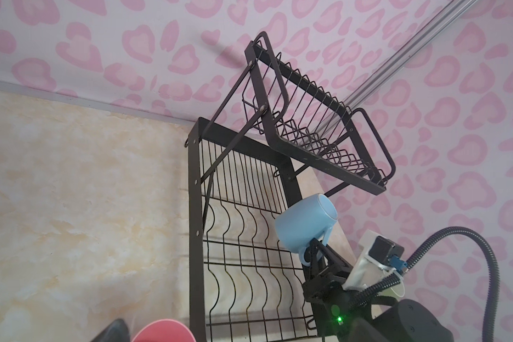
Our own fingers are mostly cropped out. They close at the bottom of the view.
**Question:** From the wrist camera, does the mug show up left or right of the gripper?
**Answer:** right

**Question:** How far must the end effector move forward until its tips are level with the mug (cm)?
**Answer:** 31.1

